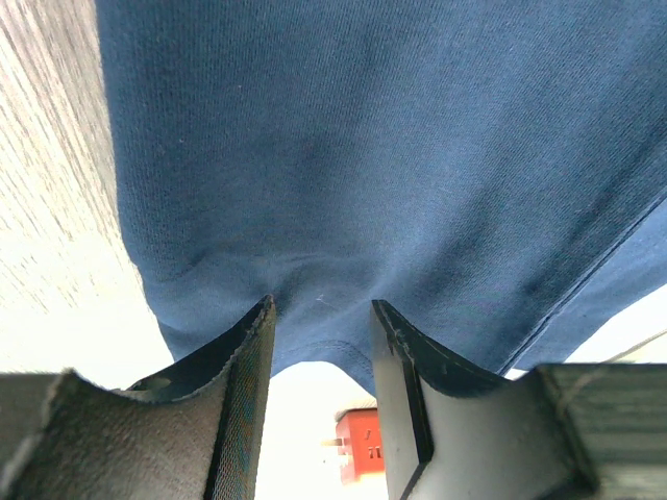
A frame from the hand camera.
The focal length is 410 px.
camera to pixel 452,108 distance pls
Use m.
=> 0.100m
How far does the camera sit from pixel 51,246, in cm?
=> 13.3cm
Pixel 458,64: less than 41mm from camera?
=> No
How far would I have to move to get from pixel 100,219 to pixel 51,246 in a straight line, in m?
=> 0.023m
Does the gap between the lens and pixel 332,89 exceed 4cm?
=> Yes
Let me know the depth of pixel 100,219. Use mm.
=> 126mm
